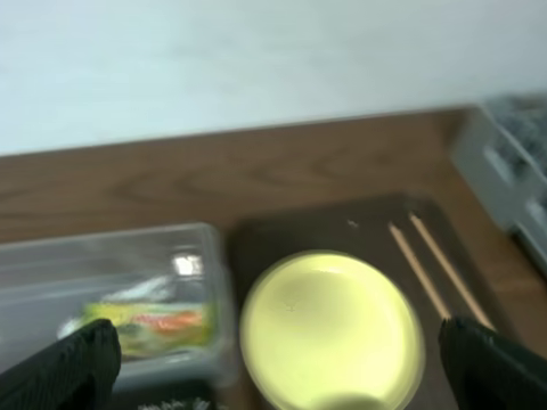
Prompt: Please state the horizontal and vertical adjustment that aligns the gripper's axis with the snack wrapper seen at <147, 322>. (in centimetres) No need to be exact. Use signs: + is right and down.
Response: [-13, 20]

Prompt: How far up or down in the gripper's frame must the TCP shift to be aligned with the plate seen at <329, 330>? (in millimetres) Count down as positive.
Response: 231

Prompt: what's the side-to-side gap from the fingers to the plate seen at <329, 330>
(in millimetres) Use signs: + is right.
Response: 58

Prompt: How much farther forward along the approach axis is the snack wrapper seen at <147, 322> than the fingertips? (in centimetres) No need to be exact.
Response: 22

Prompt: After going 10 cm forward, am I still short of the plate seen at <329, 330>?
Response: Yes.

